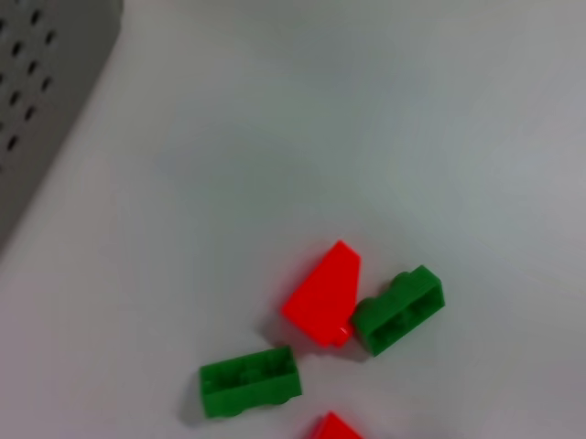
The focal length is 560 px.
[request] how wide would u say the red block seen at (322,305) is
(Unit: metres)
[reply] 0.018
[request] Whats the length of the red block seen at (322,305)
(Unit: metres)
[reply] 0.027
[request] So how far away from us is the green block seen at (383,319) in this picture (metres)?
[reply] 0.179
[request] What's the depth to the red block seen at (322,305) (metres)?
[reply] 0.181
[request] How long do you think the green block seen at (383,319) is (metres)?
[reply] 0.032
